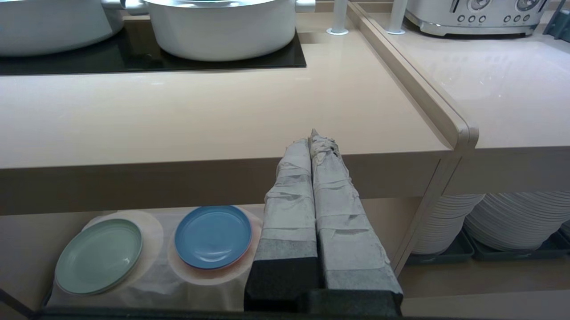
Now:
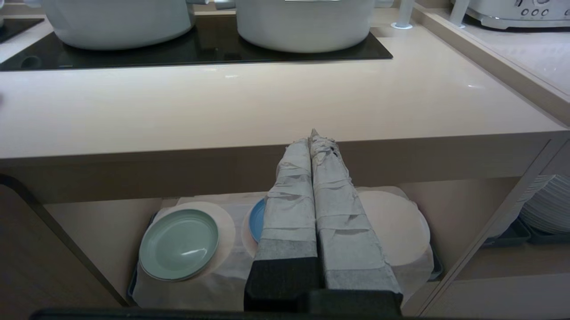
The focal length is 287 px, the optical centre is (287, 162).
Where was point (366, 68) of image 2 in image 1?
[273, 77]
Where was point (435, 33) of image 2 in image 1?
[368, 39]
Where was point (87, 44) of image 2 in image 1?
out of view
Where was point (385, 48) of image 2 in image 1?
[304, 55]
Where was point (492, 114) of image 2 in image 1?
[379, 130]
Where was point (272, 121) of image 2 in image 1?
[136, 136]
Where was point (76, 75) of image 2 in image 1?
out of view
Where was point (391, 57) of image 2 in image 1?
[304, 65]
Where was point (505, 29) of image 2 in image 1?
[443, 36]
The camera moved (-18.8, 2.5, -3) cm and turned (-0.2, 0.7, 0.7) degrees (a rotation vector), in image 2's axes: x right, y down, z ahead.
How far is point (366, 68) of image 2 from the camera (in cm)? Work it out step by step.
Match in image 1: (273, 77)
Lens distortion: small
Corrected for the turn = (273, 77) rotated by (0.2, -0.7, -0.7) degrees = (268, 76)
Shift in x = 268 - 366 = -98 px
Pixels from centre = 268 - 287 = -19 px
Depth = (focal length × move right - pixels from centre × move ahead) / shift = (287 × (-18.8) - (-19) × (-3)) / (-98) = (-5395.6 - 57) / (-98) = -5452.6 / (-98) = 55.6 cm
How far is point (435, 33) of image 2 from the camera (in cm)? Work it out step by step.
Match in image 1: (368, 39)
Lens distortion: small
Corrected for the turn = (368, 39) rotated by (0.2, -0.7, -0.7) degrees = (363, 37)
Shift in x = 363 - 435 = -72 px
Pixels from centre = 363 - 287 = 76 px
Depth = (focal length × move right - pixels from centre × move ahead) / shift = (287 × (-18.8) - 76 × (-3)) / (-72) = (-5395.6 - (-228)) / (-72) = -5167.6 / (-72) = 71.8 cm
